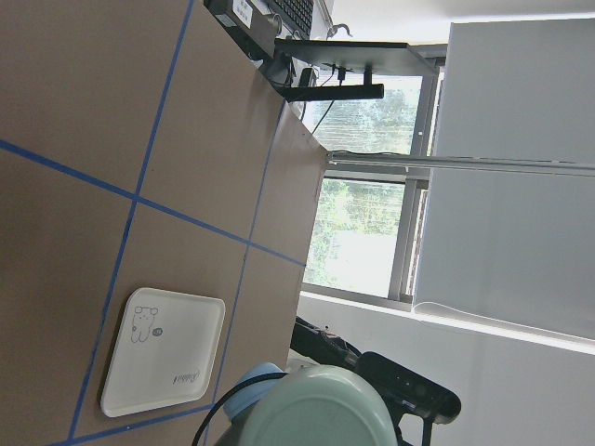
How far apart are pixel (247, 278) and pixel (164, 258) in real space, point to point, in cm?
roughly 32.9 cm
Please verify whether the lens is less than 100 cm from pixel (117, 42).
yes
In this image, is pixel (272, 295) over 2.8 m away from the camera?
no
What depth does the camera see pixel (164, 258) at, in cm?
roughly 81.7 cm
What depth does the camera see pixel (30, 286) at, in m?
roughly 0.583 m
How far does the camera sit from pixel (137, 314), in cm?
roughly 76.7 cm
